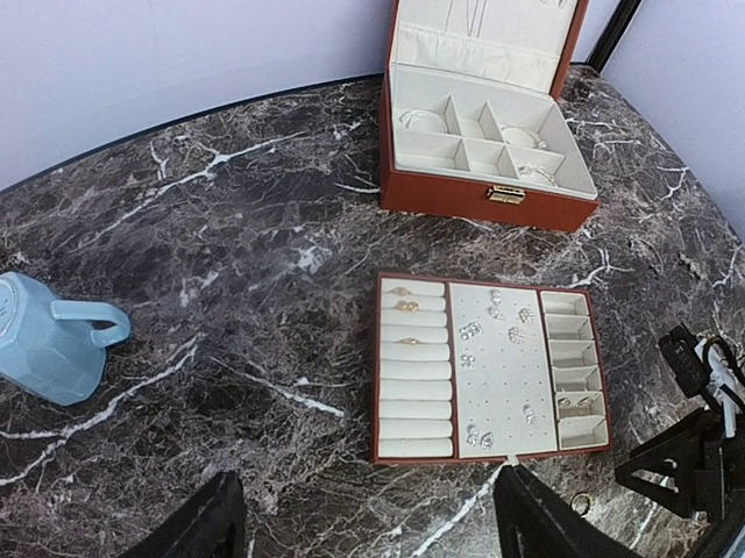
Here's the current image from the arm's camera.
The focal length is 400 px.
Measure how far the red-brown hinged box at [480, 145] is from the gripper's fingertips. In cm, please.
40.7 cm.
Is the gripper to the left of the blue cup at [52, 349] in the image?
No.
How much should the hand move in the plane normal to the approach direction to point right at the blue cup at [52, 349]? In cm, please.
Left: 21.9 cm / down: 4.5 cm.
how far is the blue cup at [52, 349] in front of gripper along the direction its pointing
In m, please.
0.115 m.
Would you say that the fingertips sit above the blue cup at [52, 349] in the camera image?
No.
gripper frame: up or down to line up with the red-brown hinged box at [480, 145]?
Up.
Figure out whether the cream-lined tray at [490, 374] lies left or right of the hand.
Right.
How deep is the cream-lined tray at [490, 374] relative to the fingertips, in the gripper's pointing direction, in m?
0.185 m.
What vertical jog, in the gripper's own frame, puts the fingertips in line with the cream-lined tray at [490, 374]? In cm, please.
Down: 10.5 cm.
